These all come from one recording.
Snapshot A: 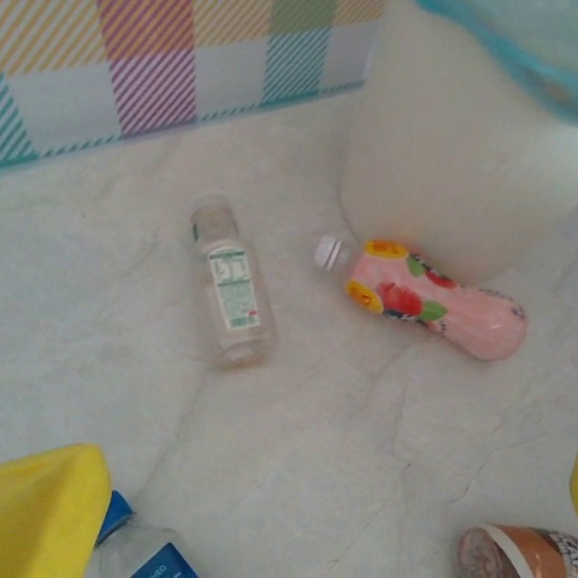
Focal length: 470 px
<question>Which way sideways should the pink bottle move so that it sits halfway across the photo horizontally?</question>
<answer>left</answer>
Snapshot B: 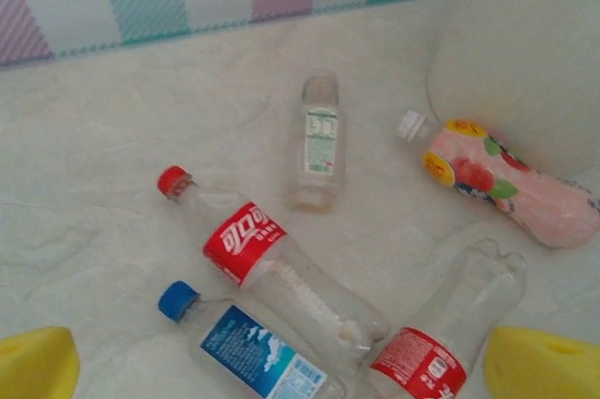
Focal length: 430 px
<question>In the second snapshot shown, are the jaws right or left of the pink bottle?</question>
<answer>left</answer>
